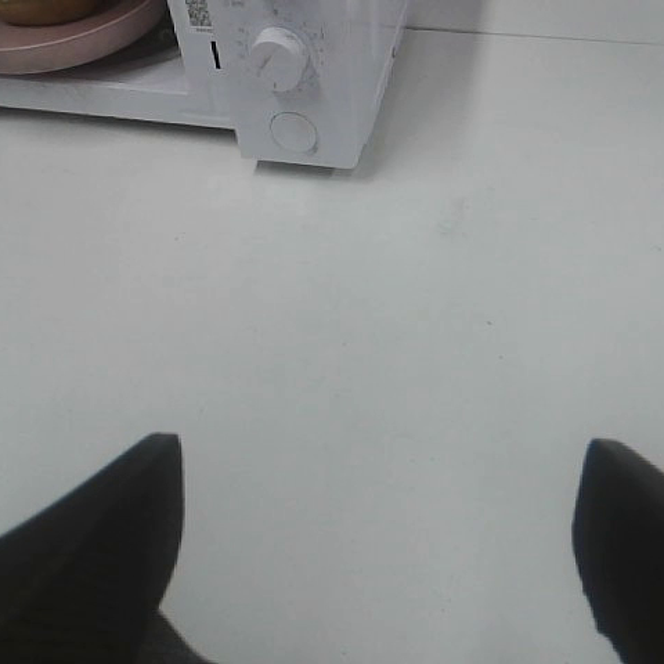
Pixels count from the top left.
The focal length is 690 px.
In the left-right direction, the round button at 278,54 is displaced from the claw by 2.3 inches left.
The forward distance from the fingertips along the gripper's pointing direction to the round button at 278,54 is 14.5 inches.
